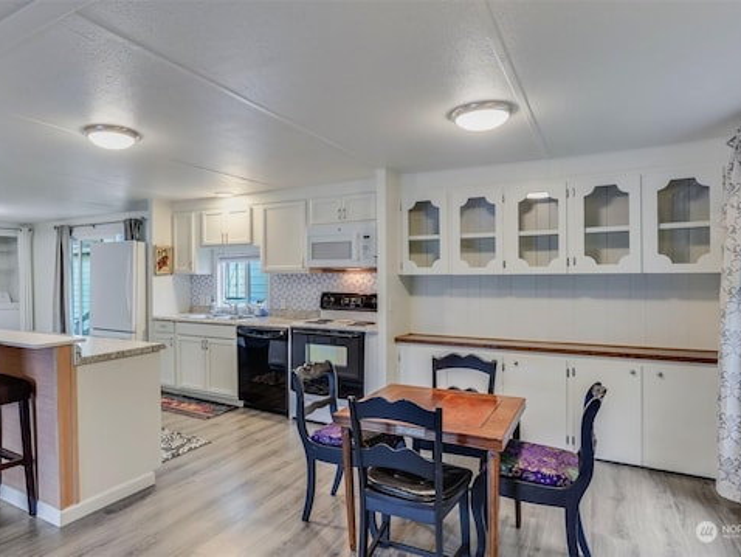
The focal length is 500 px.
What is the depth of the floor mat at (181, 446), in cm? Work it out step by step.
Endpoints: (161, 460), (208, 440)
Actual size ≈ 40.3 cm
Size in the image = sqrt((208 - 161)^2 + (460 - 440)^2) = 51 px
Depth = focal length * actual size / size in the image = 500 * 40.3 / 51 = 395.1 cm
